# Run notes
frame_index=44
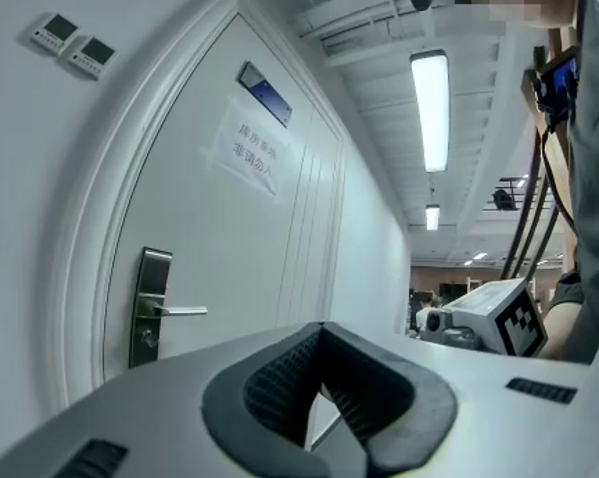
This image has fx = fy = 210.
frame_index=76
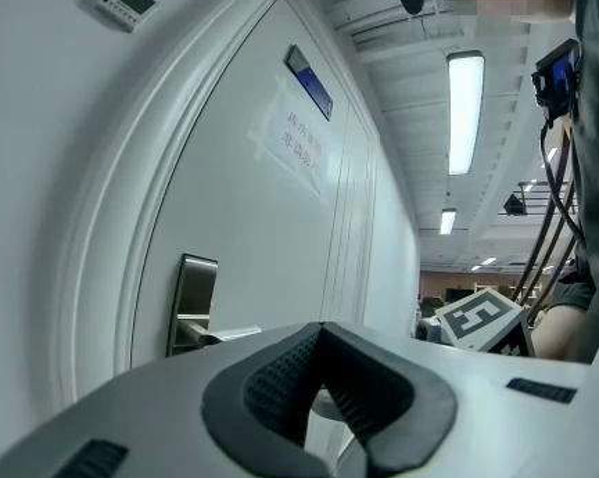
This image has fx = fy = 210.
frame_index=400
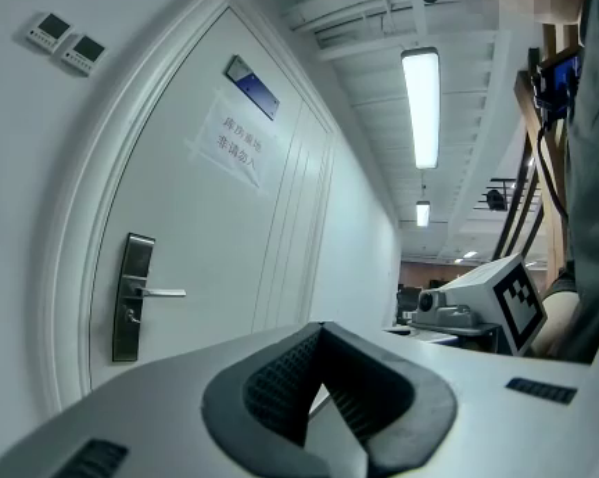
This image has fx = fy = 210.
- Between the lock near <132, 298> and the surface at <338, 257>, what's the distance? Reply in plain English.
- It's about 127.3 centimetres.
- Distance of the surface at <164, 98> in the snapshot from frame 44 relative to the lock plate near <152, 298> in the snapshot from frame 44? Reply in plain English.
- I'd say 48.9 centimetres.
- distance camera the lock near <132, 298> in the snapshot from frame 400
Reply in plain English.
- Its depth is about 45.7 centimetres.
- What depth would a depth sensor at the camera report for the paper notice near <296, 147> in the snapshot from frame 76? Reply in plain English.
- 57.9 centimetres.
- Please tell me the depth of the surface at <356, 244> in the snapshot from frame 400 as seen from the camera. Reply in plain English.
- About 178.6 centimetres from the camera.
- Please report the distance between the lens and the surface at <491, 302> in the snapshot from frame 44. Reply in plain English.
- I'd estimate 12.6 centimetres.
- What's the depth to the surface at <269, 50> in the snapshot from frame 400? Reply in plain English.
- It's roughly 72.6 centimetres from the lens.
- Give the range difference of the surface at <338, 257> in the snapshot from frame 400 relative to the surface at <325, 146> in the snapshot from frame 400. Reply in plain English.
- By about 29.3 centimetres.
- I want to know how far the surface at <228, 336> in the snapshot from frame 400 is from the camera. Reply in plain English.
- I'd say 73.4 centimetres.
